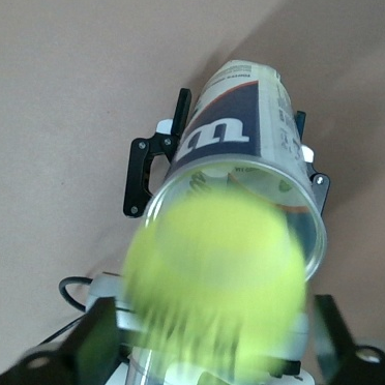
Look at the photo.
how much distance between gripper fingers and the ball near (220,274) approx 3.1 centimeters
